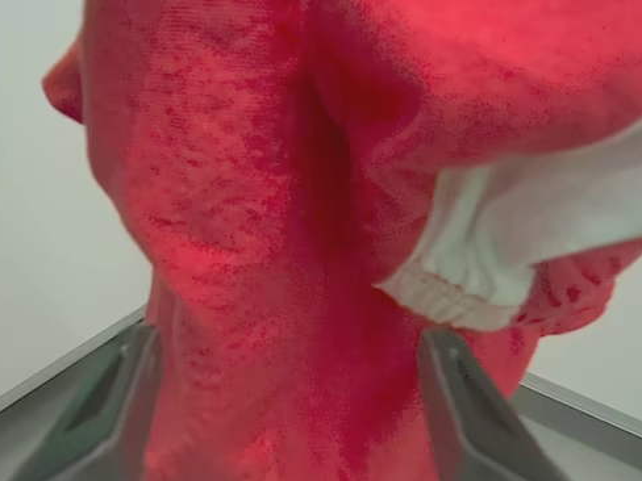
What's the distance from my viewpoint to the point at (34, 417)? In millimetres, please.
About 703 millimetres

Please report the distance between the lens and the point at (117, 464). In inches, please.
About 3.3 inches

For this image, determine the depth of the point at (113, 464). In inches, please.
About 3.3 inches

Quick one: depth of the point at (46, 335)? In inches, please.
About 25.8 inches

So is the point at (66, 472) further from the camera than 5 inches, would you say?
No

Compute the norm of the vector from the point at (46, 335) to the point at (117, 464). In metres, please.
About 0.631 metres

